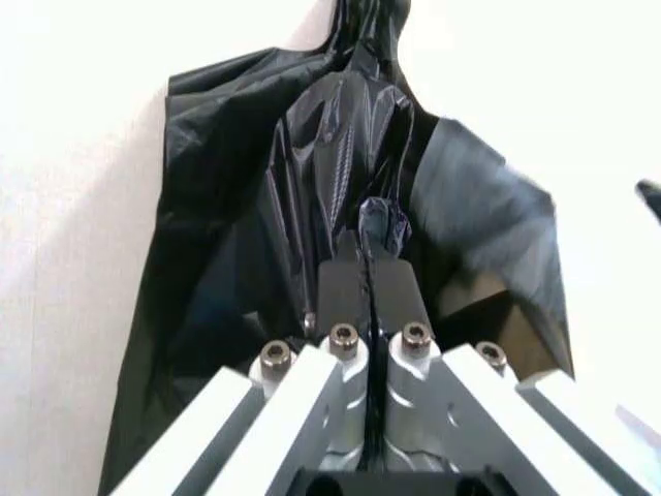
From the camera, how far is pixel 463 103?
38.0 cm

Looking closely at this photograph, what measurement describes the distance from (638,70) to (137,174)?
694mm

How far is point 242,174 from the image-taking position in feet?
0.684

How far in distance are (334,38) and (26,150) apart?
0.231 m

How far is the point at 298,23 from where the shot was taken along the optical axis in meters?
0.277

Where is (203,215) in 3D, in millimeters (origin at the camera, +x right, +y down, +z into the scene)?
(-75, -16, 205)

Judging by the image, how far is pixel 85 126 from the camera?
0.232 meters

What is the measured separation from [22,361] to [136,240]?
107 millimetres

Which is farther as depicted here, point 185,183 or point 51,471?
point 51,471

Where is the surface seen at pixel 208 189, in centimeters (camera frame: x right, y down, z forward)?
(-7.2, -2.8, 20.4)

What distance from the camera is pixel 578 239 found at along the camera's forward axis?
1.871 feet

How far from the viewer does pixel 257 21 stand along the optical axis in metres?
0.263

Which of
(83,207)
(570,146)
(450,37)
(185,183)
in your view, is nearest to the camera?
(185,183)

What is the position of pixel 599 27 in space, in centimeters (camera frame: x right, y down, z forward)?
(36.7, -22.4, 44.6)

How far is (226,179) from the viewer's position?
206 mm

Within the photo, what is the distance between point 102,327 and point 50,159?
10.4 centimetres

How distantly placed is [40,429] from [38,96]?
0.199 m

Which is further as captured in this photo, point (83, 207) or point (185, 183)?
point (83, 207)

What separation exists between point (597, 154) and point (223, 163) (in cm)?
59.5

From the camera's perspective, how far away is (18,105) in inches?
8.43

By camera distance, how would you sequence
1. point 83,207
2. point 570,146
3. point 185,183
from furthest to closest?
point 570,146 → point 83,207 → point 185,183

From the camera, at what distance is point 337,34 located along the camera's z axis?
0.928 ft
